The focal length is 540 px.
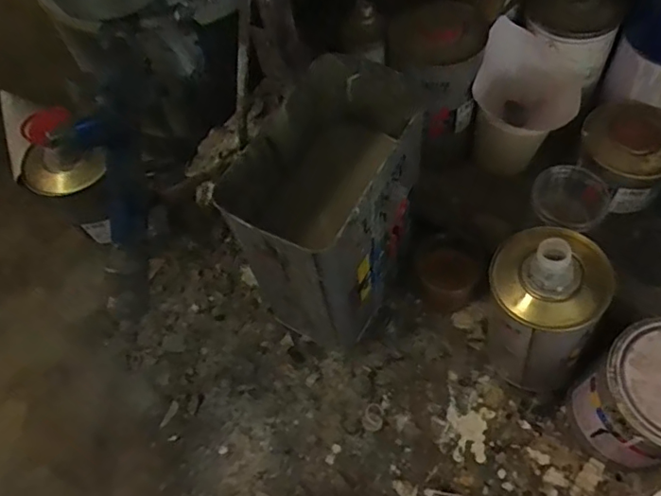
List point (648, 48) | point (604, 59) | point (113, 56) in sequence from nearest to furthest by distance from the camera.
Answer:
1. point (113, 56)
2. point (648, 48)
3. point (604, 59)

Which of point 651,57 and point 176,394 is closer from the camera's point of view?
point 651,57

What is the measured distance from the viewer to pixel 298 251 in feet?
1.271

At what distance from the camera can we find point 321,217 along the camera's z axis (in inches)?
19.38

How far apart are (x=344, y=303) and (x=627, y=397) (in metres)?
0.245

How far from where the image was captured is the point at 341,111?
0.506m

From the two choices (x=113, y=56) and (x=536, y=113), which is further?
(x=536, y=113)

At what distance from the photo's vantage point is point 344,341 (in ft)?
1.876

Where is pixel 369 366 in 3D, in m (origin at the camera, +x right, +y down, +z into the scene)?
(0.043, 0.130, 0.593)

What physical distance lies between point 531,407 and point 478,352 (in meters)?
0.077

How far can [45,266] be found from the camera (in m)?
0.706

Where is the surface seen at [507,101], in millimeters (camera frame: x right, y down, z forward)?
(200, -165, 605)

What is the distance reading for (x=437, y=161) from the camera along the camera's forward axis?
0.655 m

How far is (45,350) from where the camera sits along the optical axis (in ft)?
2.111

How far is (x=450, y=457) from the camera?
0.538 meters

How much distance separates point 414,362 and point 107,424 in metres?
0.331

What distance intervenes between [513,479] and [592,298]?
0.207 metres

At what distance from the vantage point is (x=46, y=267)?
706 millimetres

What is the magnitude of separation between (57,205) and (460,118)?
0.503m

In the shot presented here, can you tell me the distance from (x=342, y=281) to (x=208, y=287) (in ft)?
0.831

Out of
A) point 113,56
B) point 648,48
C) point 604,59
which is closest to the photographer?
point 113,56

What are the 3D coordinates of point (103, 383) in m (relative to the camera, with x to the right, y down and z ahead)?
(-0.250, 0.150, 0.615)
